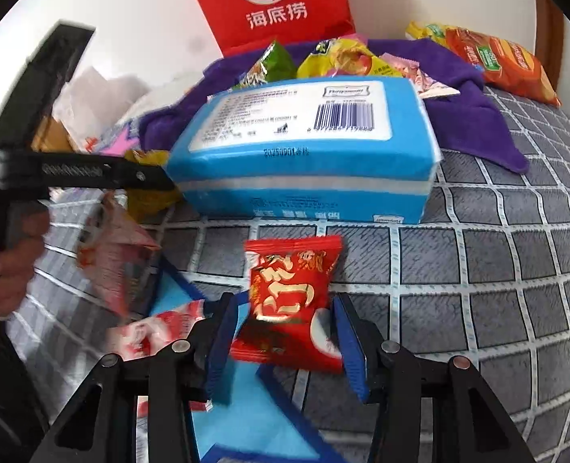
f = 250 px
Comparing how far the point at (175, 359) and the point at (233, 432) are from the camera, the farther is the point at (233, 432).
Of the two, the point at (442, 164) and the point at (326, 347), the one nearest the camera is the point at (326, 347).
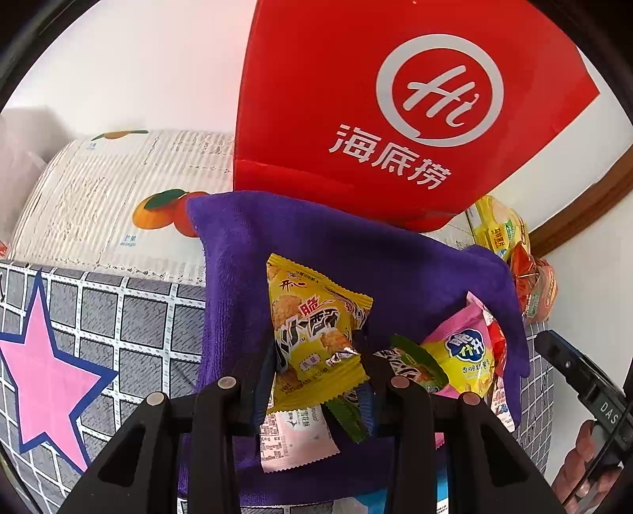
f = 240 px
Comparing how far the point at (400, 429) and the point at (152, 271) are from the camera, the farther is the point at (152, 271).
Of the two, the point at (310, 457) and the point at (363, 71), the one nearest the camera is the point at (363, 71).
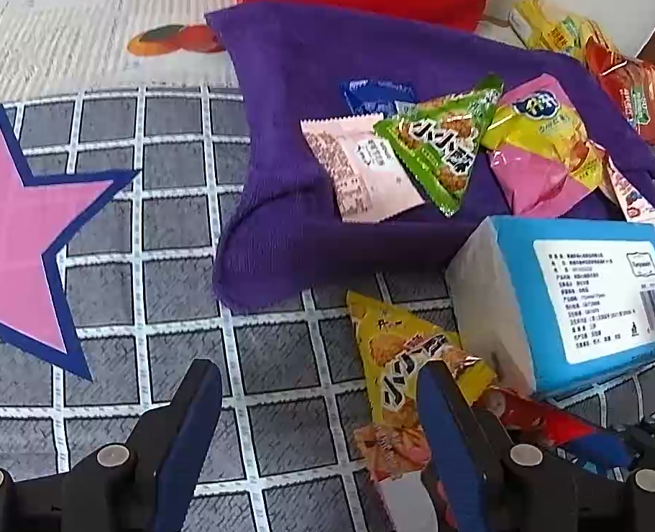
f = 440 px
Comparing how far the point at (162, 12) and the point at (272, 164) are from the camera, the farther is the point at (162, 12).
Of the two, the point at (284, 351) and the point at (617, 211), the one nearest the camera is the point at (284, 351).
